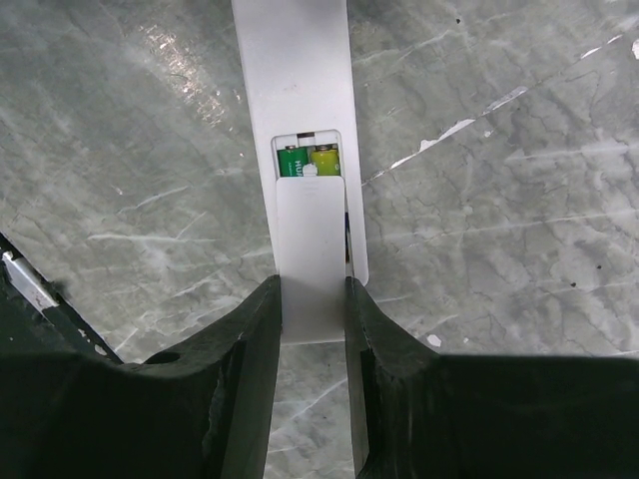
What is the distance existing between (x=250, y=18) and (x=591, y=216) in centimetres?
15.7

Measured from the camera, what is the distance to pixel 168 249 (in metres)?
0.168

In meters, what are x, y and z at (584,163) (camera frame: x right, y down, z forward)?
(0.106, -0.030, 0.159)

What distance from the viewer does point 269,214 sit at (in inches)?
5.62

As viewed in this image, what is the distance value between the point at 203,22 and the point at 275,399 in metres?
0.170

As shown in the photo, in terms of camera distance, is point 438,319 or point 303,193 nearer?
point 303,193

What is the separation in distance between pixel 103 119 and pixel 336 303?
0.114 meters

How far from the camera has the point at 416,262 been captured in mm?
173

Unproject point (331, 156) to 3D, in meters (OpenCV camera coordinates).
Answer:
(0.002, -0.028, 0.137)

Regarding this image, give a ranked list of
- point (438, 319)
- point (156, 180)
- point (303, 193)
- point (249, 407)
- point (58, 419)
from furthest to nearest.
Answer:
point (438, 319)
point (156, 180)
point (303, 193)
point (249, 407)
point (58, 419)

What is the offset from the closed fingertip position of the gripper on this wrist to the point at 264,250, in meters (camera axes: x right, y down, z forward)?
(-0.022, -0.013, 0.020)

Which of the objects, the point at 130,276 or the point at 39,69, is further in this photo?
the point at 130,276

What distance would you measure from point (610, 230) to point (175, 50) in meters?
0.192

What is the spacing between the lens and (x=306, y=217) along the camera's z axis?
138mm

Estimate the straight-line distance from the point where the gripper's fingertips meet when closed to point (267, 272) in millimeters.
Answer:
32

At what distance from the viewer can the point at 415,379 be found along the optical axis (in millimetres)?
39

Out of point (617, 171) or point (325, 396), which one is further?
point (325, 396)

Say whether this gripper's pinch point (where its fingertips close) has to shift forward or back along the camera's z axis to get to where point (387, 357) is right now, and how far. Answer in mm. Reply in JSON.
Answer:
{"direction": "back", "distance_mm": 75}

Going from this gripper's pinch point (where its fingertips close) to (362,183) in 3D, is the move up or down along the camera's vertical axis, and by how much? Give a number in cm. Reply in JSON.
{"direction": "up", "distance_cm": 4.0}

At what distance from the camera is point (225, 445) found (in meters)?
0.066

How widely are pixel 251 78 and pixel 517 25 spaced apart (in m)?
0.098

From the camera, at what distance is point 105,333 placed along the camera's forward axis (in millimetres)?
182

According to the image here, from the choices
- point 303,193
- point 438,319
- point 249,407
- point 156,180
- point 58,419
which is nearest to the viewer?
point 58,419

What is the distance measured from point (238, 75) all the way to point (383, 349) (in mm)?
115

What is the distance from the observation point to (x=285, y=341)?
147 mm

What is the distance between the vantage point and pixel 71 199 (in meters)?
0.160

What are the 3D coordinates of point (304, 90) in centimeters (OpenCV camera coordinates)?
(-0.7, -4.8, 12.9)
